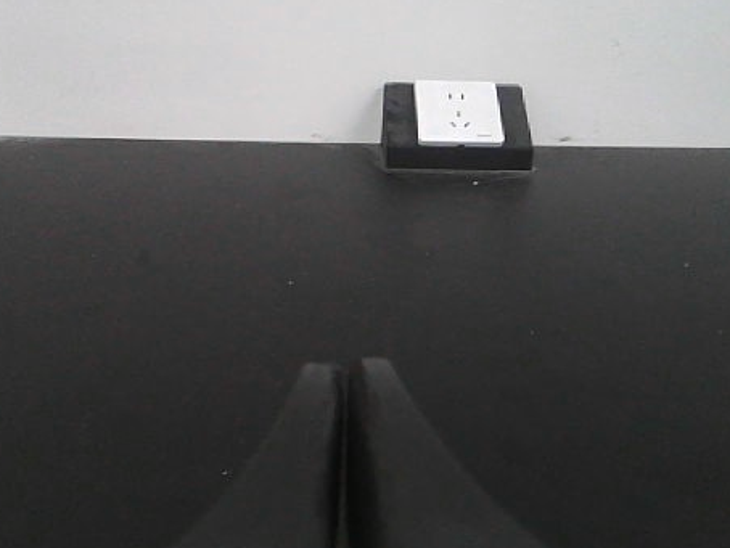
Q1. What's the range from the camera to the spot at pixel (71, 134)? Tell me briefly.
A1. Depth: 86 cm.

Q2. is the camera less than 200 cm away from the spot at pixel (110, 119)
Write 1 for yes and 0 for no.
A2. 1

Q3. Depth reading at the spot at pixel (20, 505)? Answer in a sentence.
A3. I'd estimate 35 cm.

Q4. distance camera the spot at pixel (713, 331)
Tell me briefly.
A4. 51 cm.

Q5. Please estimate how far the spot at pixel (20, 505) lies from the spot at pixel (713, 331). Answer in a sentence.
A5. My estimate is 41 cm.

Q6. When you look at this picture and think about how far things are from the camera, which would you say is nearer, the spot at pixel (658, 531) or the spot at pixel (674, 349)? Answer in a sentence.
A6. The spot at pixel (658, 531) is the nearer one.

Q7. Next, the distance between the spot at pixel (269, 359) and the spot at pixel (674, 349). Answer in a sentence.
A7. That's roughly 24 cm.

